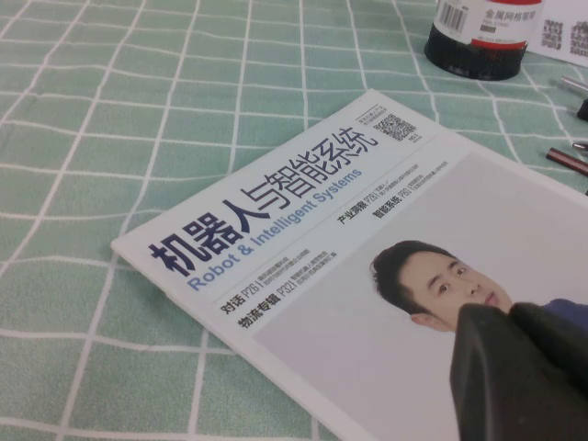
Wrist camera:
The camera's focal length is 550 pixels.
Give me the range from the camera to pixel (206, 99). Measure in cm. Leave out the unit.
40.5
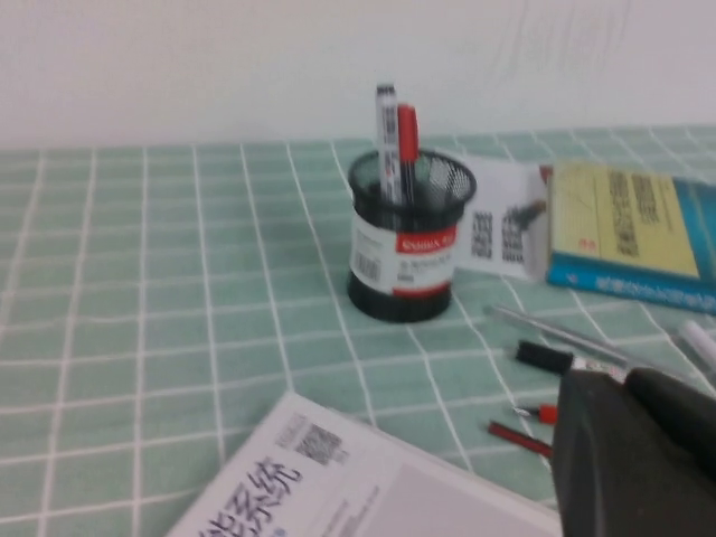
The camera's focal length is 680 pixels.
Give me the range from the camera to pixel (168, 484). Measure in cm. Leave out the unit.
38.9
